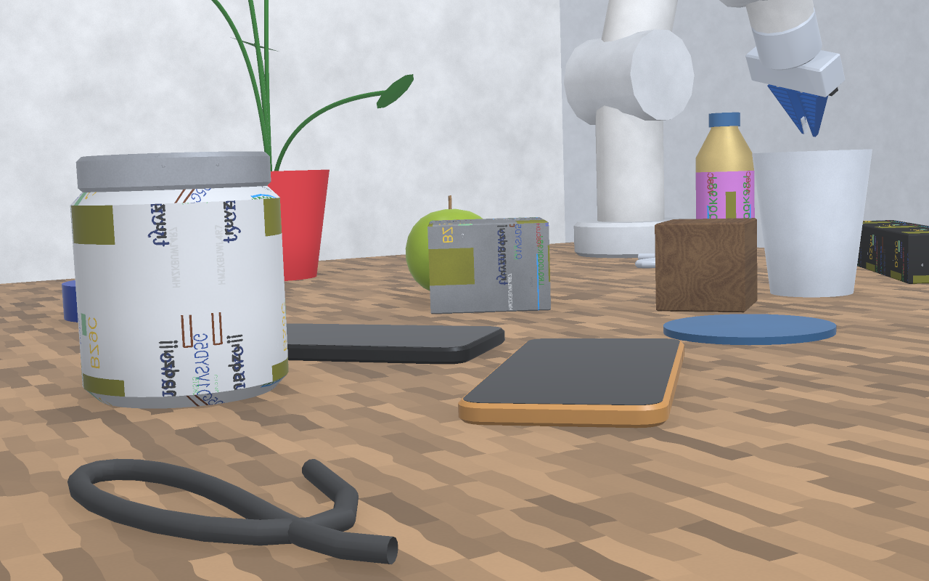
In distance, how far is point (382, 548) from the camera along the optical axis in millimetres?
270

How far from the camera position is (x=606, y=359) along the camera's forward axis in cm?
50.1

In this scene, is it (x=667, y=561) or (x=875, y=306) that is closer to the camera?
(x=667, y=561)

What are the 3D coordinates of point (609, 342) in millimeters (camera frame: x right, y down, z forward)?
(69, 25, 548)

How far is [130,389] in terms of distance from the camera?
462mm

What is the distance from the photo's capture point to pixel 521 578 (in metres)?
0.260

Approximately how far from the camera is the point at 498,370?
481 mm

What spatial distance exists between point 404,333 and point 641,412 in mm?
221

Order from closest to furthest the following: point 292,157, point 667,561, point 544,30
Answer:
1. point 667,561
2. point 292,157
3. point 544,30

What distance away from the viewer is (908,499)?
310 millimetres

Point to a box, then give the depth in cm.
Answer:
(895,250), 85.6 cm

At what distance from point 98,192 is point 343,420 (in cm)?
14.0

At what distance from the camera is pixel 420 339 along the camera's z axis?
578 mm

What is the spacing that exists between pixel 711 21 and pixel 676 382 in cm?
410.9

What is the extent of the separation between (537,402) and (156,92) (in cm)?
96.9

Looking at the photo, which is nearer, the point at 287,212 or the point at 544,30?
the point at 287,212

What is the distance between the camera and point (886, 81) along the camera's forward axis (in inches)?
180.05

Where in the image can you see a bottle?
(724, 171)

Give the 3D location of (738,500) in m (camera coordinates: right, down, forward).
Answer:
(0.075, 0.058, 0.314)
